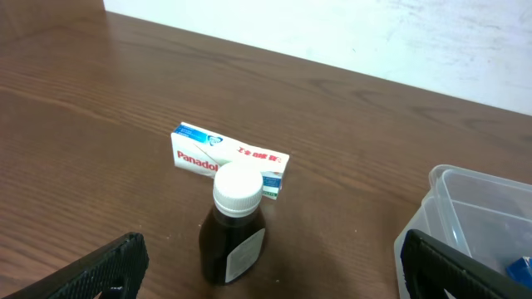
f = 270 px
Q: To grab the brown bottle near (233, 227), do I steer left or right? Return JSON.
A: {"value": "left"}
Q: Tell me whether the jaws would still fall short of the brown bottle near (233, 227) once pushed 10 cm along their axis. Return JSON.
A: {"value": false}
